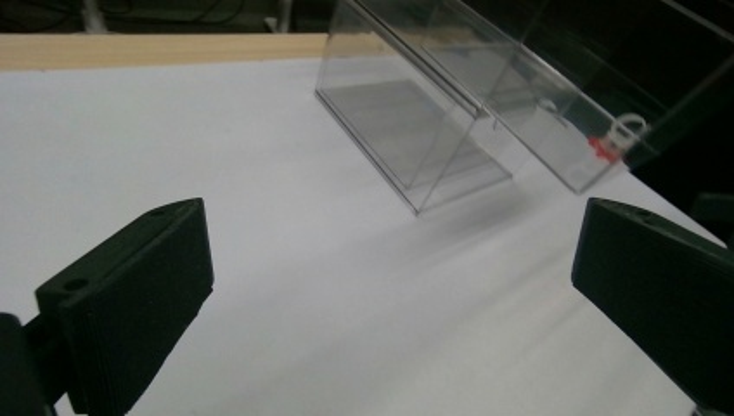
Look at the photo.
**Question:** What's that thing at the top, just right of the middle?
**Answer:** A clear plastic box

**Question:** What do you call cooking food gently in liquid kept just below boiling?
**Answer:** Simmering

**Question:** I want to know how far the box near x=450, y=130 is from pixel x=289, y=118. Answer in centimetres.
**Answer:** about 16.9 centimetres

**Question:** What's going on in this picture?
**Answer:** Two black gripper fingers are held open over a white surface, with a clear plastic box and a small red and white object beyond them.

**Question:** I want to know how far the box near x=450, y=130 is from the camera. Answer in centimetres.
**Answer:** about 28.7 centimetres

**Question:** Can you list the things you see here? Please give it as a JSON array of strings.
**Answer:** ["clear plastic box", "white table surface", "light wooden edge", "black gripper fingers", "small red and white object", "dark cables"]

**Question:** Tell me if pixel x=381, y=59 is farther away than pixel x=532, y=162.
**Answer:** no

